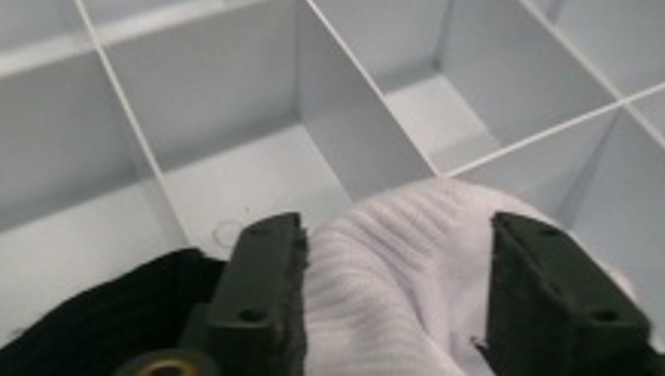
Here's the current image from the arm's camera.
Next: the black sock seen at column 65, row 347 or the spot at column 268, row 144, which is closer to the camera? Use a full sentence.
The nearer to the camera, of the black sock seen at column 65, row 347 and the spot at column 268, row 144, is the black sock seen at column 65, row 347.
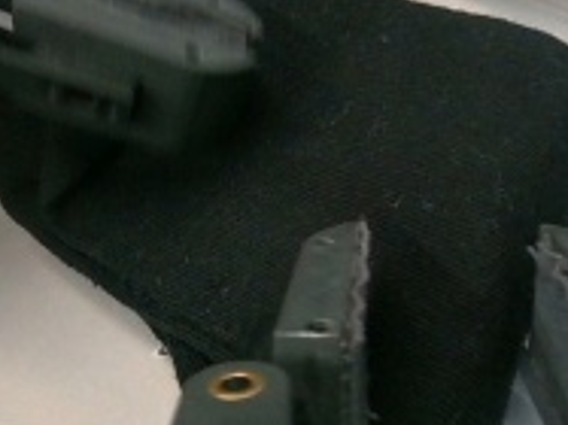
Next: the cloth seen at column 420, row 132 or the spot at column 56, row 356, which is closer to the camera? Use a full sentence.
The nearer to the camera, of the cloth seen at column 420, row 132 and the spot at column 56, row 356, is the cloth seen at column 420, row 132.
